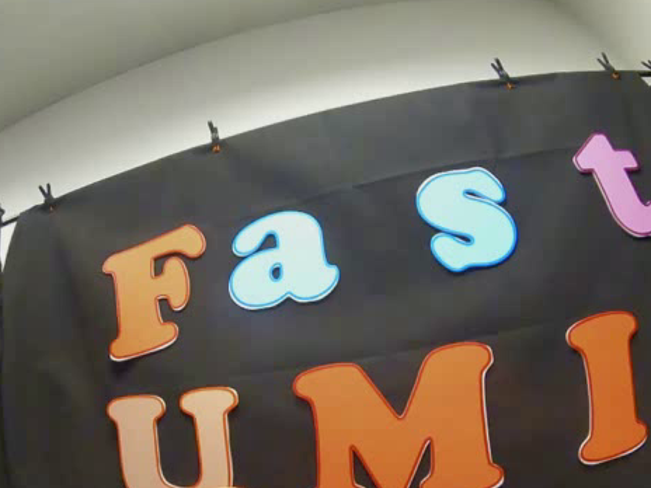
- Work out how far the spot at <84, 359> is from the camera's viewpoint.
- Approximately 100.9 centimetres.
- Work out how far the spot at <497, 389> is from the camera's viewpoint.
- Approximately 81.6 centimetres.
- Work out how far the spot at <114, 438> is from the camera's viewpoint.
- Approximately 89.2 centimetres.
